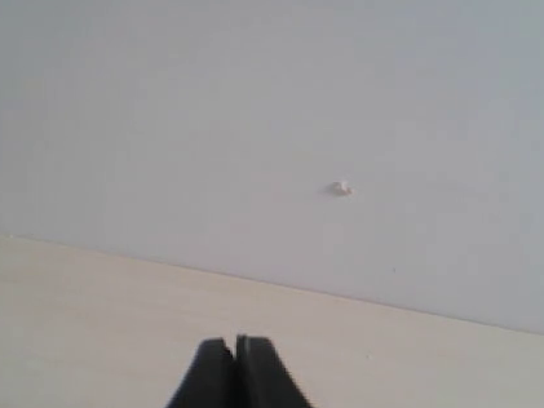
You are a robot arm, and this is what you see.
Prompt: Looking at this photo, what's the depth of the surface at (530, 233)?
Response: 68.3 cm.

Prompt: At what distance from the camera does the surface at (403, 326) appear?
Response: 68.6 cm.

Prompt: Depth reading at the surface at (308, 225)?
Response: 67.4 cm.

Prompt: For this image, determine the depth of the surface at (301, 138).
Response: 63.4 cm.

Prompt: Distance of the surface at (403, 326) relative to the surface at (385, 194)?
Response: 14.4 cm.

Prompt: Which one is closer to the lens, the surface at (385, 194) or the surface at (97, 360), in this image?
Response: The surface at (97, 360).

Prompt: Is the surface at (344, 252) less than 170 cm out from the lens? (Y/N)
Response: Y.

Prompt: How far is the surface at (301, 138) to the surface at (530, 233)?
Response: 26.0 cm.

